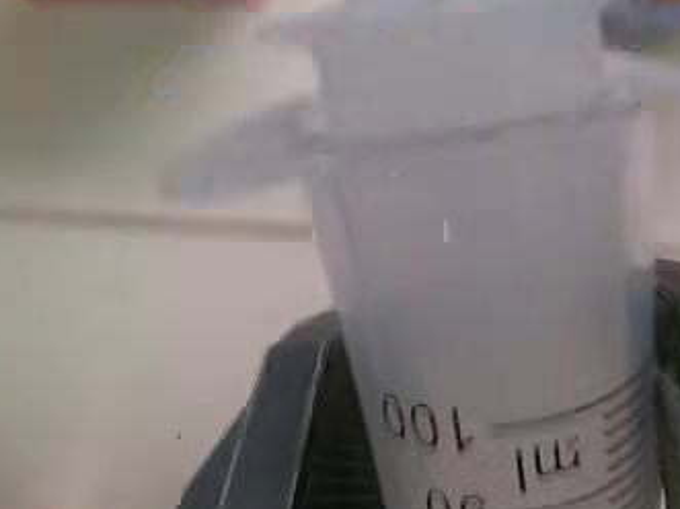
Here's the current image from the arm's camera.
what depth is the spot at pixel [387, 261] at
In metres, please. Roughly 0.072 m
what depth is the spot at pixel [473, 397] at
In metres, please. Roughly 0.072 m
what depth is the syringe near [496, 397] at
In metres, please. Roughly 0.072 m
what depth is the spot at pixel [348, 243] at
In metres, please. Roughly 0.075 m
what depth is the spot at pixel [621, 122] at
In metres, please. Roughly 0.071 m
